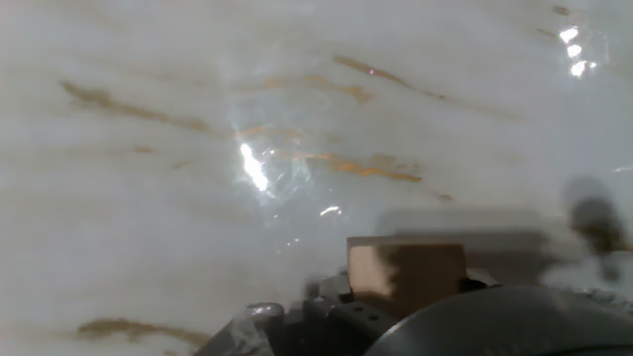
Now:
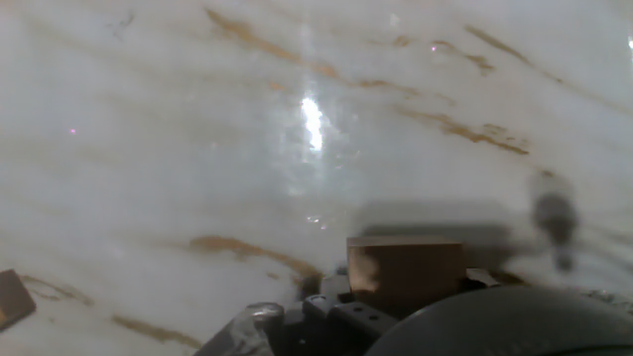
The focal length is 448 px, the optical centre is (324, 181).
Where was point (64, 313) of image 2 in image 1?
out of view
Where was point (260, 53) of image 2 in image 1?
[124, 117]
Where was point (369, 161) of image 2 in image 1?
[257, 213]
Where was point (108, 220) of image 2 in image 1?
out of view
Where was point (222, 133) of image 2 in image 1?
[96, 208]
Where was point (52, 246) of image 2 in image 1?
out of view
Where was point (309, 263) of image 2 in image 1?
[209, 334]
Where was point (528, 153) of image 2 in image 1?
[421, 178]
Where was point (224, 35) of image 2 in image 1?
[84, 105]
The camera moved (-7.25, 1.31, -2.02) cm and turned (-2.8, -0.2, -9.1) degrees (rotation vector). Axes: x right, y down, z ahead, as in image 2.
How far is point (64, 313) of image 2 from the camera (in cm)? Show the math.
Match in image 1: out of view, so can't triangulate
Depth ≈ 30.4 cm
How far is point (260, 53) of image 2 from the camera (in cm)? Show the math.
Match in image 1: (124, 117)
Lens distortion: small
With the camera's turn undone = (124, 117) rotated by (2.8, 0.2, 9.1) degrees = (138, 64)
Disparity in x = 138 − 260 = -122 px
Pixels from centre = 138 − 324 = -186 px
Depth = (focal length × move right − pixels from centre × move ahead) ÷ disparity = (448 × (-7.25) − (-186) × (-2.02)) ÷ (-122) = (-3248 − 375.72) ÷ (-122) = -3623.72 ÷ (-122) = 29.7 cm
